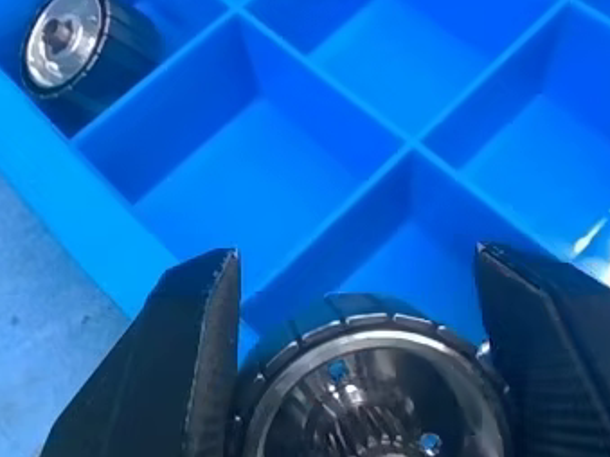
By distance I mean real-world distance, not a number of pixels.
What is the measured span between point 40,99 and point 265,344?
0.111m

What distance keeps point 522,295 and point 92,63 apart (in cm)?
12.3

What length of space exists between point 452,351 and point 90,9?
13.3 cm

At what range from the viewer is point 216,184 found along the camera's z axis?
17.5cm

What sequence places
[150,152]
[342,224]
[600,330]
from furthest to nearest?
[150,152] > [342,224] > [600,330]

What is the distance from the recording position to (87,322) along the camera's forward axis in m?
0.170

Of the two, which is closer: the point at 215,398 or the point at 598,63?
the point at 215,398

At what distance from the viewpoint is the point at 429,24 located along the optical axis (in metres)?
0.189

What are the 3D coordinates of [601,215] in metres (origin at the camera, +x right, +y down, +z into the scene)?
(0.067, -0.003, 0.160)

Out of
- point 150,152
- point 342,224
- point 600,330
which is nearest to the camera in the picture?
point 600,330

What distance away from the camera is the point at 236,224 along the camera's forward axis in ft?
0.559

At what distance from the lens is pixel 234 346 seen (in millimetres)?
91

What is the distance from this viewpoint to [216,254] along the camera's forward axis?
9.1cm

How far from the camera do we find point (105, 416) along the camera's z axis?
64mm

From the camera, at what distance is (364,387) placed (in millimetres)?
83

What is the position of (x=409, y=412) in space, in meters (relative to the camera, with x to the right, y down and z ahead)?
(0.012, 0.022, 0.083)

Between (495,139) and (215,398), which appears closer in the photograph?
(215,398)

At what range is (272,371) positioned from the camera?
0.083m

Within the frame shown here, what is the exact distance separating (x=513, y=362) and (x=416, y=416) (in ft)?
0.044

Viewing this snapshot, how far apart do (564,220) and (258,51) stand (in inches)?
3.18

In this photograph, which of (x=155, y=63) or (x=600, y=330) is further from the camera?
(x=155, y=63)

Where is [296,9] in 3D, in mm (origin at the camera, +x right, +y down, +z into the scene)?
(-2, -55, 176)

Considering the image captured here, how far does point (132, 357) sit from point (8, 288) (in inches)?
4.79
